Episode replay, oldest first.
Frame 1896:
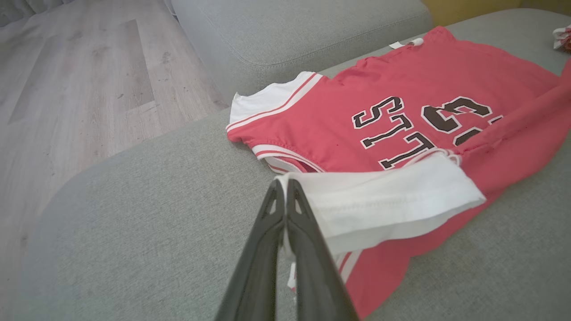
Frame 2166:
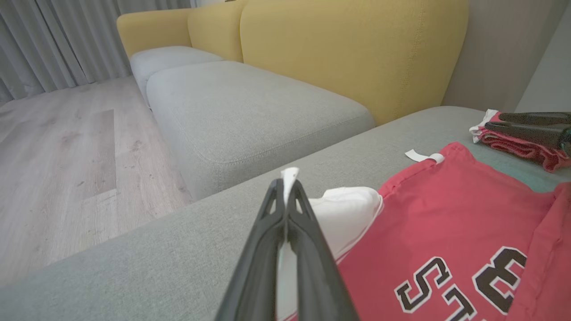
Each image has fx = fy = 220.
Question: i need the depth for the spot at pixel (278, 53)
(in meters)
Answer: 1.069 m

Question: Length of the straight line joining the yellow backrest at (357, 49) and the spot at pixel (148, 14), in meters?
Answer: 2.282 m

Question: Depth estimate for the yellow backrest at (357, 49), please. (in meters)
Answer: 0.705 m

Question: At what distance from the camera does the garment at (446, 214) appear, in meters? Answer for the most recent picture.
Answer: 0.253 m

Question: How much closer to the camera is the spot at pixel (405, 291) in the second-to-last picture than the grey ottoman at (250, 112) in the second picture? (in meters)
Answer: 0.444 m

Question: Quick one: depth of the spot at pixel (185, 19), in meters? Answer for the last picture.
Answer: 2.097 m

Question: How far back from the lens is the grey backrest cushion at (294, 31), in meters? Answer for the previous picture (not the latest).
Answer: 0.467 m

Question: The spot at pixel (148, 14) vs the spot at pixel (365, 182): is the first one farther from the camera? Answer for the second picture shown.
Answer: yep

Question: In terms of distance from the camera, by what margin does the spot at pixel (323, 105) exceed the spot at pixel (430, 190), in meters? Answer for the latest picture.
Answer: 0.362 m

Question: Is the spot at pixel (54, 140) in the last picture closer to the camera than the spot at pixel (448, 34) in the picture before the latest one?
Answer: nope

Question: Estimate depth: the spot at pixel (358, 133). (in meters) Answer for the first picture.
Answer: 0.241 m

